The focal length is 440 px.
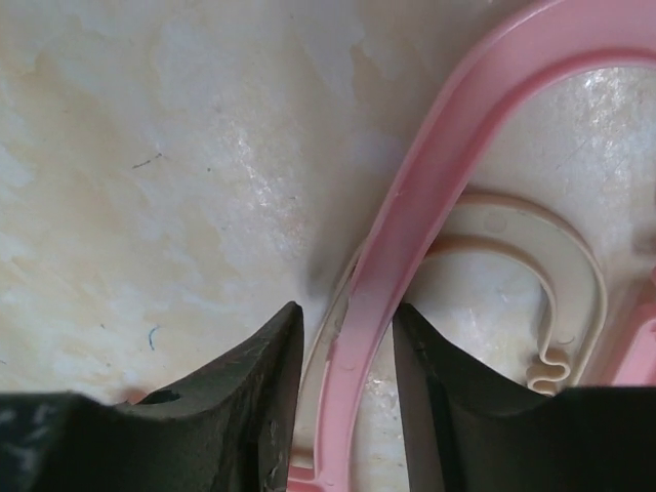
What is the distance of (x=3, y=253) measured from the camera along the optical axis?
181mm

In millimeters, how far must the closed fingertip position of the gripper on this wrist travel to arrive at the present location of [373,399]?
56

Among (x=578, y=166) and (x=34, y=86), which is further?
(x=34, y=86)

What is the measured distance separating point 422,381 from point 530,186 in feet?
0.198

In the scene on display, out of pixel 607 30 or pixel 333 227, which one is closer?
pixel 607 30

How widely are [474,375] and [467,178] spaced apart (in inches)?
2.01

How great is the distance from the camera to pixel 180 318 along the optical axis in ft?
0.590

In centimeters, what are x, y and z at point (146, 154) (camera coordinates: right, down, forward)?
(-5.4, -2.7, 13.6)

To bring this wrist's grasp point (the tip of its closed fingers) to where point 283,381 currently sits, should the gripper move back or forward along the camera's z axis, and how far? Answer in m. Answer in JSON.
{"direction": "back", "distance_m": 0.047}

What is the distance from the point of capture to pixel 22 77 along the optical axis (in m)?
0.130

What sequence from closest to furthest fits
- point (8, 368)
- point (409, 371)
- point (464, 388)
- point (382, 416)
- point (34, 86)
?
point (464, 388) < point (409, 371) < point (34, 86) < point (382, 416) < point (8, 368)

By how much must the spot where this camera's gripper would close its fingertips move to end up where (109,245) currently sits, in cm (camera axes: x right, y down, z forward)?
(-8.5, -2.2, 1.5)

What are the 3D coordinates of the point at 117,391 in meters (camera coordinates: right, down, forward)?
(-0.104, 0.072, 0.228)

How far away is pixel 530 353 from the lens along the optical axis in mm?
147

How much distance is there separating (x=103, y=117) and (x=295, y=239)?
0.065 meters

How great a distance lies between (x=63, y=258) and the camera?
175 millimetres

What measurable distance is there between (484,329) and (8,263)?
0.605 ft

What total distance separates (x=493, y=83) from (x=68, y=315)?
0.624ft

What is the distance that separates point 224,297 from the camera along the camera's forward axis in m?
0.167

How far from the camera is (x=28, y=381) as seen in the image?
0.243 meters

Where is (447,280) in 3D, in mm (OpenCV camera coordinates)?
(38, 11, 137)

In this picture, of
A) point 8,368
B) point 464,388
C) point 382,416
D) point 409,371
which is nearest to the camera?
point 464,388

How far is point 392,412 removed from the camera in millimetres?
186

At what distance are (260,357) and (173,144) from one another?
71 mm

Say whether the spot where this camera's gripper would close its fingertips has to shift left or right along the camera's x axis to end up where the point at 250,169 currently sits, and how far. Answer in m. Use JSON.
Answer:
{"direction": "left", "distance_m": 0.030}

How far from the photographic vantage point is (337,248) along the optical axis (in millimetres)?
140

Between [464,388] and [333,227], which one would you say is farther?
[333,227]
